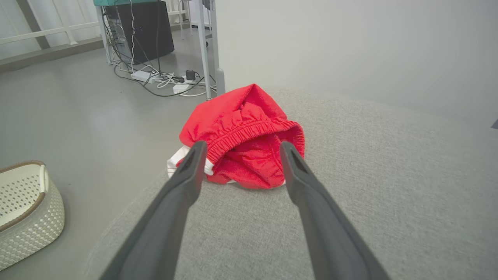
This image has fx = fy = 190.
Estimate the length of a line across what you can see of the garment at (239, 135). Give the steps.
Actual size ≈ 12.3 cm
Edges: (231, 181), (248, 85)
Size in pixels = √((248 − 231)² + (181 − 85)²) = 97 px
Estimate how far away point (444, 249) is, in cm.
15.4
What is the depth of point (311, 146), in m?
0.265
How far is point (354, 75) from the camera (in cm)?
63.0
